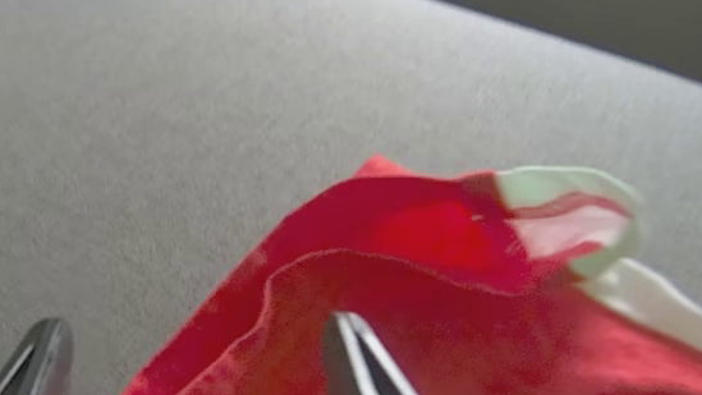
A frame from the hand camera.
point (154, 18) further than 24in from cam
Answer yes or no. no
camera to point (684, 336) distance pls 21.7cm
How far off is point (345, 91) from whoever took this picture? 30.1cm
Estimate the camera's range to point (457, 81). 31.0cm
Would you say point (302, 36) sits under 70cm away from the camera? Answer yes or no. yes
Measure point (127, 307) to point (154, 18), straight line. 18.7cm
